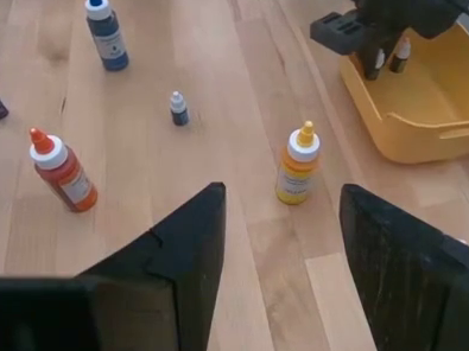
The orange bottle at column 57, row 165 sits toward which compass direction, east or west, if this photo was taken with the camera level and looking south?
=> east
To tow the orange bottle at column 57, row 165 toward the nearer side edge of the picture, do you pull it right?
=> no
